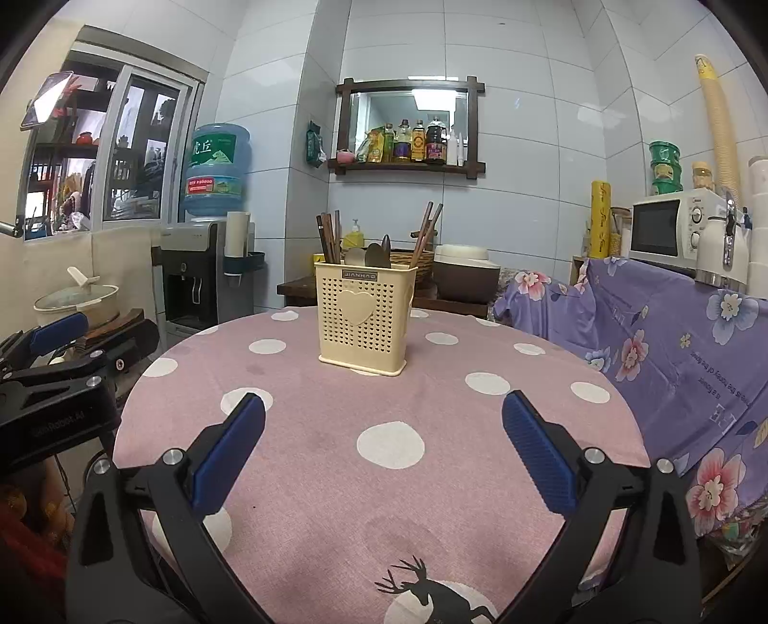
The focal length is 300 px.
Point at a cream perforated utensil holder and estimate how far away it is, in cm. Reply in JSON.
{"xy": [364, 304], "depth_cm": 41.4}
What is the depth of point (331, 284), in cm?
42.3
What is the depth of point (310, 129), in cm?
113.4
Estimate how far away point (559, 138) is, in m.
1.13
